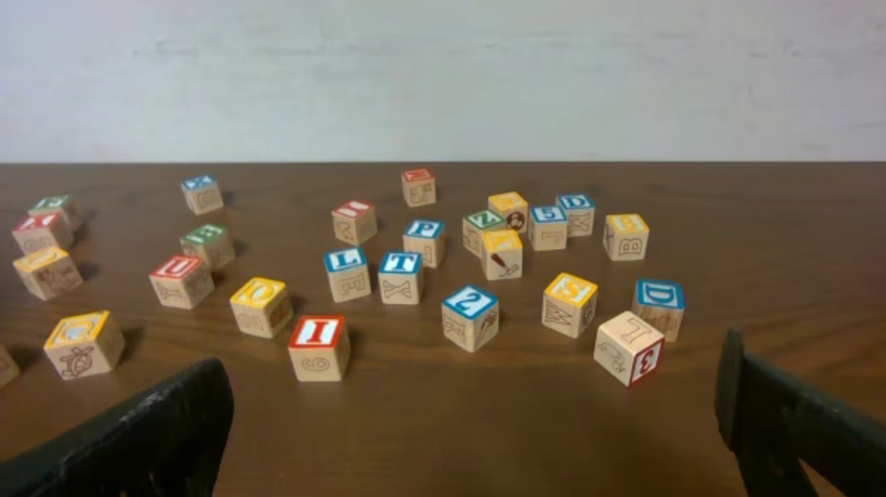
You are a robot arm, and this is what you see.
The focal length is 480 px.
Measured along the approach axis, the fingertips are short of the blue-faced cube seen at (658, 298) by 0.215 metres.
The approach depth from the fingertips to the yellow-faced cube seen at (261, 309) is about 0.209 metres.
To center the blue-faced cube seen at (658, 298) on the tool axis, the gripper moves 0.131 metres right and 0.115 metres down.
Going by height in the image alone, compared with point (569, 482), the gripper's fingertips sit higher.
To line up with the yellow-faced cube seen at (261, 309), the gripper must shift left.
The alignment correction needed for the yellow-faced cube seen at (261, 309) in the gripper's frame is 0.147 metres left and 0.121 metres down.
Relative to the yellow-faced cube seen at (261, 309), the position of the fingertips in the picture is lower.
